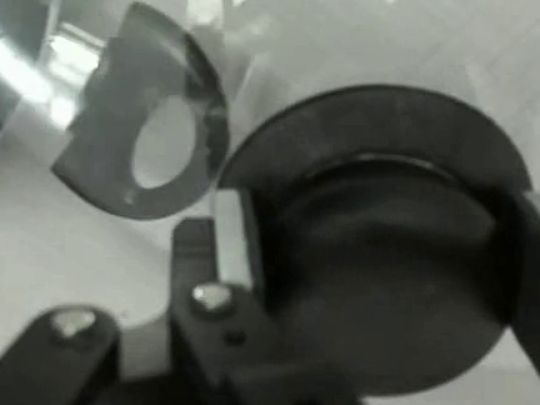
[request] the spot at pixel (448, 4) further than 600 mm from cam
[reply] no
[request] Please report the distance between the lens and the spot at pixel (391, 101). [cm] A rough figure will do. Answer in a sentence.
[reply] Seen from the camera, the spot at pixel (391, 101) lies at a depth of 16 cm.
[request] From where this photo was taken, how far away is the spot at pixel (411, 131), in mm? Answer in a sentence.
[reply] The spot at pixel (411, 131) is at a depth of 162 mm.
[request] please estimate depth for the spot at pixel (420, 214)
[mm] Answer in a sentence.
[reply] The distance from the camera to the spot at pixel (420, 214) is 152 mm.
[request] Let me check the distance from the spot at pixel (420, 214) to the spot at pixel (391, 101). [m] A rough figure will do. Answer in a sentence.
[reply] The 3D distance between the spot at pixel (420, 214) and the spot at pixel (391, 101) comes to 0.02 m.
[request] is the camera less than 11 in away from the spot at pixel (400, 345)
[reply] yes
